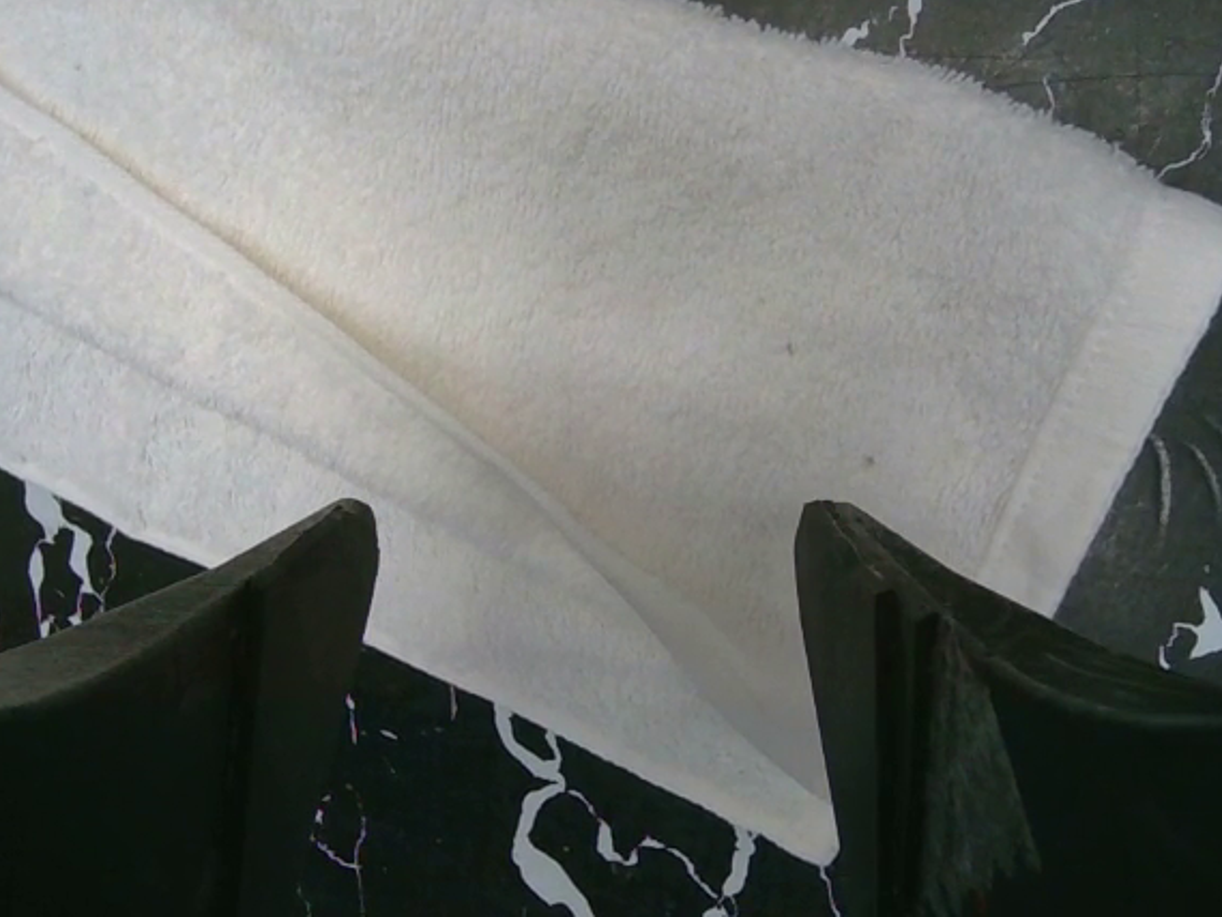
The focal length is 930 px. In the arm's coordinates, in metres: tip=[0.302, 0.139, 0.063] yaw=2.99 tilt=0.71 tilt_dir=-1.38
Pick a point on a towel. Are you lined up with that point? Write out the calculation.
Towel: pixel (275, 207)
Where the gripper would land, going straight down: (655, 442)
Gap right in the picture ~ -0.085 m
Gap up in the picture ~ 0.048 m
Picture right, in the arm's axes = (cos(yaw), sin(yaw)) = (cos(2.99), sin(2.99)) = (-0.989, 0.151)
Picture up, in the arm's axes = (-sin(yaw), cos(yaw)) = (-0.151, -0.989)
Move = gap right * picture right + gap up * picture up = -0.085 * (-0.989, 0.151) + 0.048 * (-0.151, -0.989) = (0.077, -0.060) m
New position = tip + move = (0.302, 0.139) + (0.077, -0.060) = (0.379, 0.079) m
Distance to move = sqrt(0.077**2 + (-0.060)**2) = 0.098 m
Lined up (within 0.02 m)? 0.098 >= 0.02, so no
